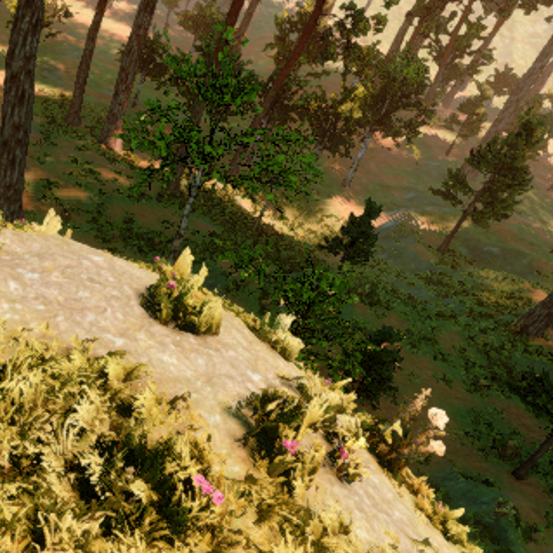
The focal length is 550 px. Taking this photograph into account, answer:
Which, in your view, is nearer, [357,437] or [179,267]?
[357,437]

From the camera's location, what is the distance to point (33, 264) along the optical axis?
169 inches

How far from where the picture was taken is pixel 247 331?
5498 millimetres

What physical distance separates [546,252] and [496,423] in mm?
23080

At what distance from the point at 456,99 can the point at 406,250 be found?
146ft

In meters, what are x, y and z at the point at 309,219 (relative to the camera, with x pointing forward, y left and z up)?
(38.89, -1.84, 3.68)

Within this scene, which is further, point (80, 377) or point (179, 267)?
point (179, 267)

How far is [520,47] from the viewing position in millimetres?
87735

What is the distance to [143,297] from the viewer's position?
15.4ft

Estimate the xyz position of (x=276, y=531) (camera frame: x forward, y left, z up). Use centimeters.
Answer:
(340, 1, -159)

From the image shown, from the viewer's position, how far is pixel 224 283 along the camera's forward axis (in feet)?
67.4

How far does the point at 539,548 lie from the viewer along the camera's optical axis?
1540 centimetres

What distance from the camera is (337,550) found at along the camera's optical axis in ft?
11.4

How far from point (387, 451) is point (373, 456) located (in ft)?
0.46

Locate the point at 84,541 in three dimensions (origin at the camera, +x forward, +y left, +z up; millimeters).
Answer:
(2492, 938, -1301)

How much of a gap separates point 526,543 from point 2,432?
51.7 ft

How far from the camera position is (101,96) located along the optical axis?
38.2 meters

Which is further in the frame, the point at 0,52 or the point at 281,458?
the point at 0,52

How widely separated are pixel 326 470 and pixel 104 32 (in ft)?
202

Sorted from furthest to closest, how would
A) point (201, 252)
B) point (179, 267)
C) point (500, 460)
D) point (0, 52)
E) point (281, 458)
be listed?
point (0, 52) → point (201, 252) → point (500, 460) → point (179, 267) → point (281, 458)

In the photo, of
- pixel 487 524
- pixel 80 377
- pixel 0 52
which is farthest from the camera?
pixel 0 52

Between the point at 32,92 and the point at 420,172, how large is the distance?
3827 centimetres

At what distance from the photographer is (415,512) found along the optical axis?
5.00 meters
